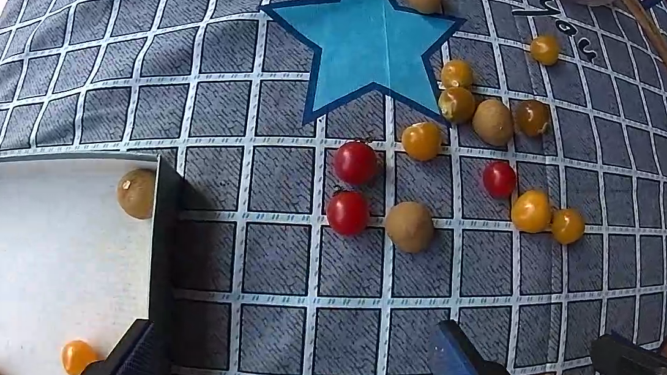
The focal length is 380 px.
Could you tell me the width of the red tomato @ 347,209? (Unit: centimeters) 2
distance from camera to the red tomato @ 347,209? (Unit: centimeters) 18
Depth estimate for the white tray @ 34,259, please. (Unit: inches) 8
